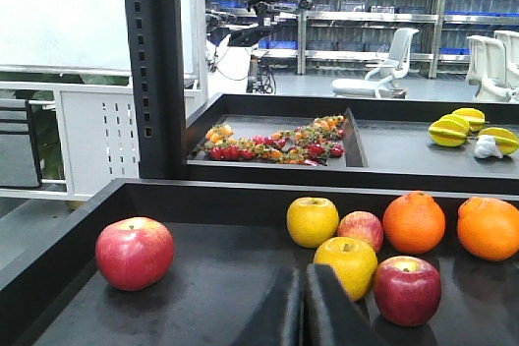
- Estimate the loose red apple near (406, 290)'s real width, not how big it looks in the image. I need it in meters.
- I'd estimate 0.076 m.
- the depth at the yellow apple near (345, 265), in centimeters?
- Around 59.9 cm.
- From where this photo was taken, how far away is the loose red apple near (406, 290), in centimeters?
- Somewhere near 55.4 cm.
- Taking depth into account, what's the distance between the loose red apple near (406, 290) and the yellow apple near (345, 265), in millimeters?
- approx 82 mm
